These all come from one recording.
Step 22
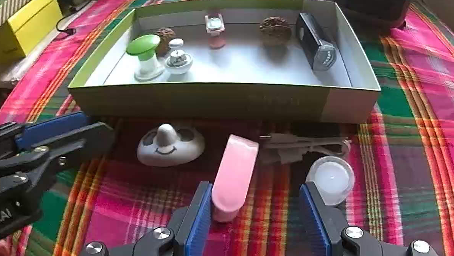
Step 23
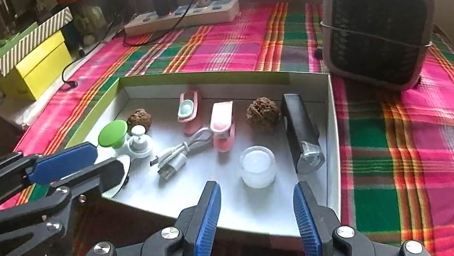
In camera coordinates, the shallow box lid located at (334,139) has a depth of 161 mm.
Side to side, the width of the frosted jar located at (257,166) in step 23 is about 26 mm.
